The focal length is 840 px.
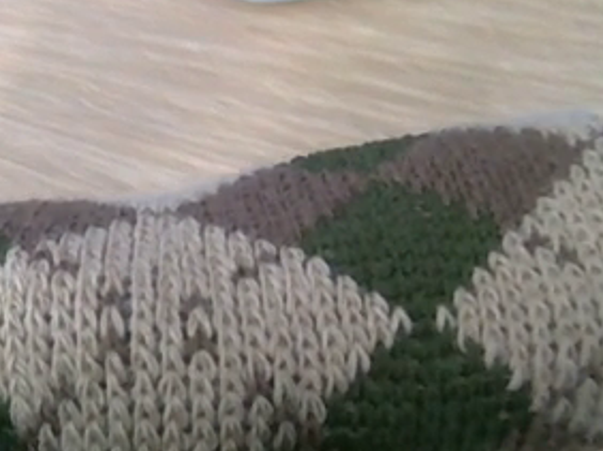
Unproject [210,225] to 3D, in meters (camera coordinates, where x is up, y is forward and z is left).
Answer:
(0.000, 0.063, 0.007)

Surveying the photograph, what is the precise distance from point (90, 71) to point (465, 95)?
0.818 feet

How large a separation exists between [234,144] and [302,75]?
55 mm

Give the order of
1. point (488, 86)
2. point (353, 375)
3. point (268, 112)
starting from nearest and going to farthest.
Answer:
point (353, 375)
point (488, 86)
point (268, 112)

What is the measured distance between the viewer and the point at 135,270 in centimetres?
5.8

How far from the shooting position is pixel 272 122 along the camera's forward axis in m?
0.485

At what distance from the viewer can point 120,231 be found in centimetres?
6.2

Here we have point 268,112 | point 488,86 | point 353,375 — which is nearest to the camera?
point 353,375

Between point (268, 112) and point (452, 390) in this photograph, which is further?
point (268, 112)

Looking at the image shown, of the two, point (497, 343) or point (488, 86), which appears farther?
point (488, 86)

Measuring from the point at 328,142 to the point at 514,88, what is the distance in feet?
0.320

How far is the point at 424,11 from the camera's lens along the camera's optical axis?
47.2 cm

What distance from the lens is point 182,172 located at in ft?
1.631

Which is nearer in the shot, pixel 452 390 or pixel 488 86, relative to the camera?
pixel 452 390

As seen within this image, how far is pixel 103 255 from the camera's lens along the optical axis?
0.193ft

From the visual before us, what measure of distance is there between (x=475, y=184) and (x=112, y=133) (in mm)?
482

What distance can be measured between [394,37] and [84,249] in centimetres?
43.4

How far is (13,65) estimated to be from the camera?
58.2cm

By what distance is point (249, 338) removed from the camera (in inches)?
2.18

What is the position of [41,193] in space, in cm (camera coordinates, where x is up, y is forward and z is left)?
(2.1, 53.4, 17.1)

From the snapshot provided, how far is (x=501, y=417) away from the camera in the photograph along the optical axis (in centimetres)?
6.1

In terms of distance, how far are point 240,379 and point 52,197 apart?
0.501m

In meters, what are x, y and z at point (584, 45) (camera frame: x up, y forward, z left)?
(0.088, 0.435, -0.135)
